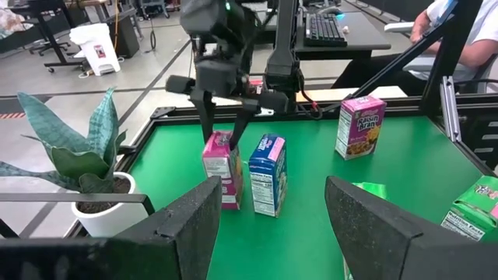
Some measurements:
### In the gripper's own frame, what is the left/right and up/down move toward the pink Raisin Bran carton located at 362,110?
Right: 7.6 in / down: 1.9 in.

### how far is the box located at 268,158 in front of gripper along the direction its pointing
9.4 in.

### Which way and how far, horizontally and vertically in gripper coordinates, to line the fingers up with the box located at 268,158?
Right: 0.6 in / down: 3.6 in.

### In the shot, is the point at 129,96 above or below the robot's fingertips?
Above.

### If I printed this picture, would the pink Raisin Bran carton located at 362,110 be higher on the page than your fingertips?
Yep.

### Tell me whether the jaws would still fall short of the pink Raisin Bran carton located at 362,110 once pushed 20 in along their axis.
Nope.

